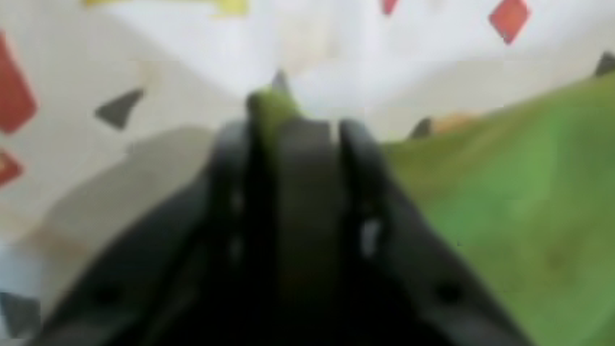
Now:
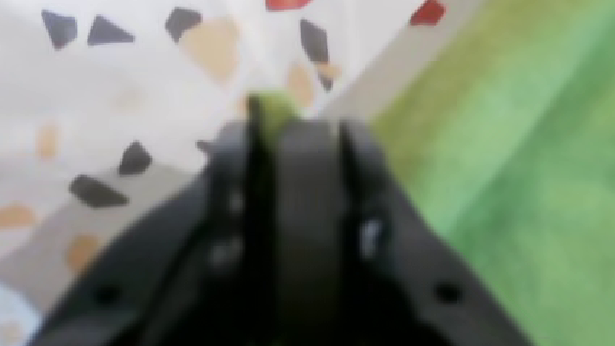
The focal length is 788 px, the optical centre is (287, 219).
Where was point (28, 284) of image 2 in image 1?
out of view
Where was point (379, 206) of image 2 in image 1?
on the gripper
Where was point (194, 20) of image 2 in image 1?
hidden
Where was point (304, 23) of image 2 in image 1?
hidden
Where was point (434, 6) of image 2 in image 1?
hidden
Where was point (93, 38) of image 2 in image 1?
hidden
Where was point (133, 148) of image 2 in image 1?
out of view
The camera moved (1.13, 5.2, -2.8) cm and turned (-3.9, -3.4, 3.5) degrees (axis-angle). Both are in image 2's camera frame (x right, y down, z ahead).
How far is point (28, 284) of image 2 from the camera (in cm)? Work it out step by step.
In image 1: out of view, so can't triangulate
Depth by eye ~ 18.3 cm
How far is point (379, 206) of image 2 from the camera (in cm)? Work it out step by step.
In image 1: it moves with the camera, so can't triangulate
Depth by eye ~ 10.0 cm
